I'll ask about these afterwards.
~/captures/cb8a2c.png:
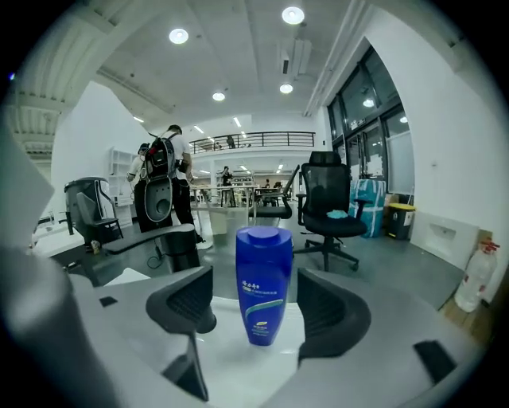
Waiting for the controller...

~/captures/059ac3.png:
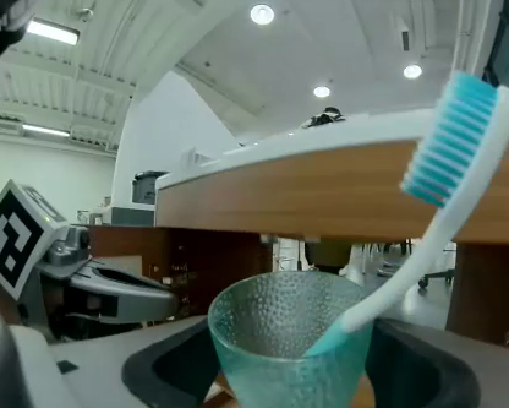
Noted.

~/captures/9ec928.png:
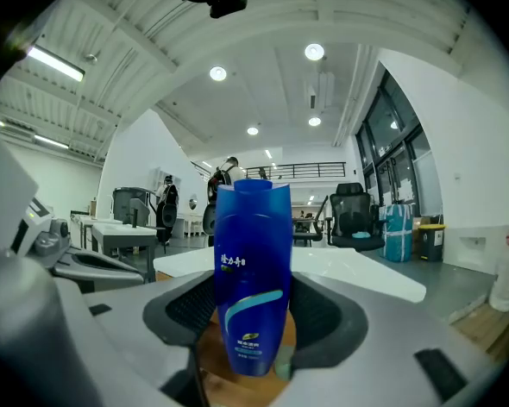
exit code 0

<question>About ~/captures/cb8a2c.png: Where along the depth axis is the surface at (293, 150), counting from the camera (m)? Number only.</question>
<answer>4.95</answer>
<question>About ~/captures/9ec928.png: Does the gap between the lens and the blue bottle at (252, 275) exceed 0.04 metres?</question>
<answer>Yep</answer>
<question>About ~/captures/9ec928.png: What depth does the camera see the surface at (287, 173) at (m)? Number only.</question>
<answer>6.31</answer>
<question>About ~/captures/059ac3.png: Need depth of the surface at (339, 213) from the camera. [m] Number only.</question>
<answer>0.12</answer>
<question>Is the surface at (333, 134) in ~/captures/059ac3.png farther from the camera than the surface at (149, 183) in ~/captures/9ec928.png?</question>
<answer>Nope</answer>
